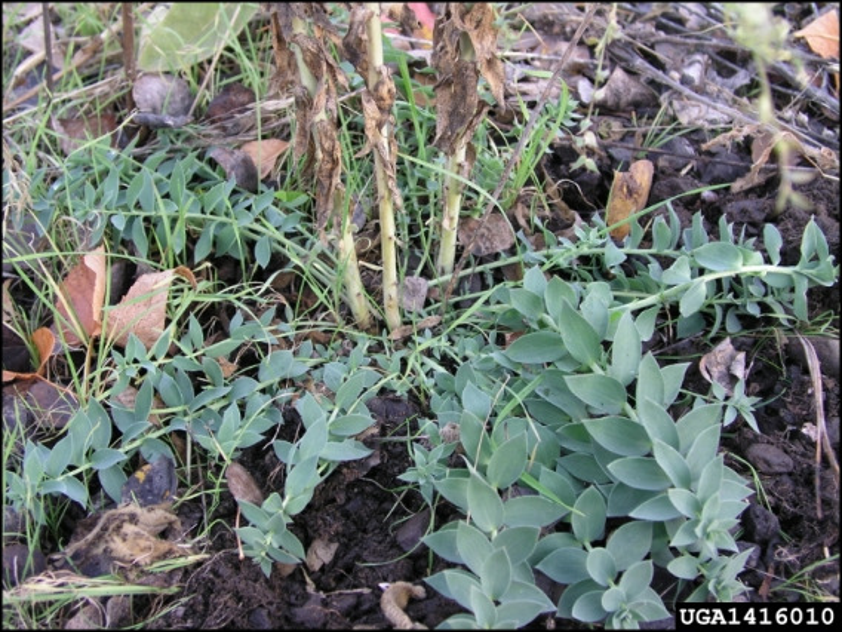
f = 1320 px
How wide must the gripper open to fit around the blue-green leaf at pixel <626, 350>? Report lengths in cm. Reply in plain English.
That'd be about 1.3 centimeters.
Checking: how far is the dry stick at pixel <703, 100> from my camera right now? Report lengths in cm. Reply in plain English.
Roughly 74.3 centimeters from the viewpoint.
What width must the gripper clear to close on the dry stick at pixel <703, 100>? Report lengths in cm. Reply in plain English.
The dry stick at pixel <703, 100>: about 0.5 centimeters.
